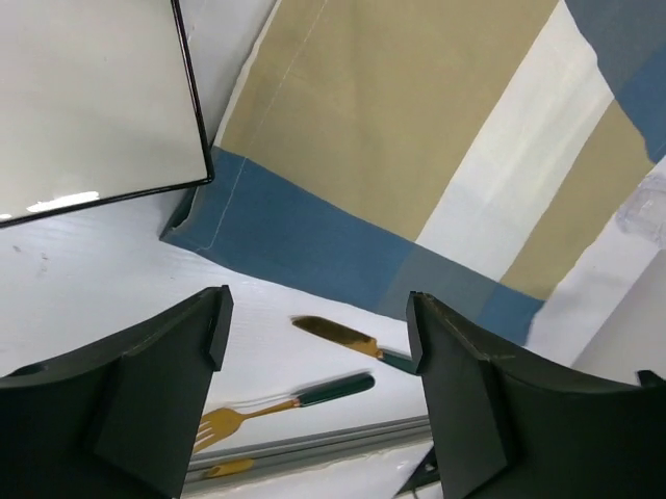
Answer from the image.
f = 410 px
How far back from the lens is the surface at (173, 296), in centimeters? Around 24.5 centimeters
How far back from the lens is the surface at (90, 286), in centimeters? Around 21.6 centimeters
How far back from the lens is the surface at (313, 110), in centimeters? Around 22.3 centimeters
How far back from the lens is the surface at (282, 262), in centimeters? Around 26.4 centimeters
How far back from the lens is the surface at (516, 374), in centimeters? Around 7.5 centimeters
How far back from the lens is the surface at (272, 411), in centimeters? Around 33.7 centimeters
